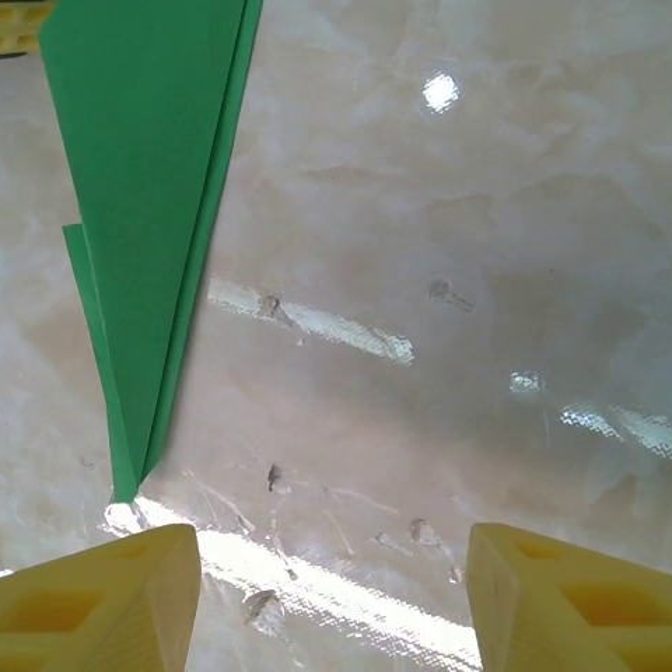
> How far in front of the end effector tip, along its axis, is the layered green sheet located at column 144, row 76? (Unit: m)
~0.116 metres.
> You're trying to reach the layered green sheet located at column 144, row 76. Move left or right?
Left.
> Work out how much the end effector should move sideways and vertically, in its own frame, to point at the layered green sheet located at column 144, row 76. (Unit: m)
0.057 metres to the left, 0.073 metres up.
